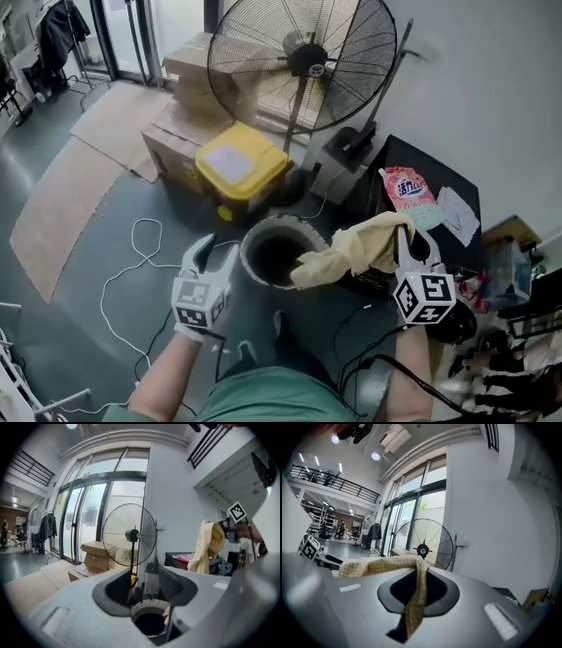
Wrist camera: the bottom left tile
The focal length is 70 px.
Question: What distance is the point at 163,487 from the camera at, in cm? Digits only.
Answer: 115.1

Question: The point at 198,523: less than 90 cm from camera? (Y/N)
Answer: N

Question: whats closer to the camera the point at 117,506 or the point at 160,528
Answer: point at 160,528

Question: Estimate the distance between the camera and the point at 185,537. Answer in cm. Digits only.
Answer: 120.7

